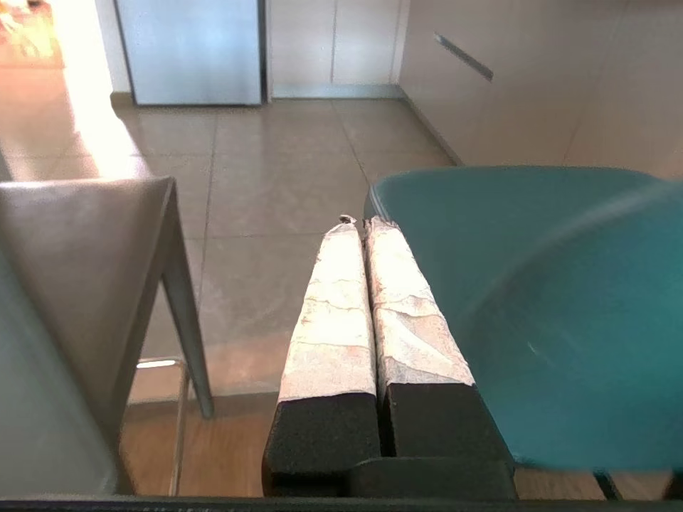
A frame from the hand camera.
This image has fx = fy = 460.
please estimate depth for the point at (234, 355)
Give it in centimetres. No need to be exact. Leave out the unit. 108
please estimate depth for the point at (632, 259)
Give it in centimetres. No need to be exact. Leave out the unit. 21
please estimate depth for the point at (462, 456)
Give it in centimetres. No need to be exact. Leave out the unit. 7
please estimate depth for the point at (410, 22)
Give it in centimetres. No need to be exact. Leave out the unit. 214
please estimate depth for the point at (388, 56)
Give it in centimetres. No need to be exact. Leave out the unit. 227
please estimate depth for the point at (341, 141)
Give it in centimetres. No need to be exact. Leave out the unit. 201
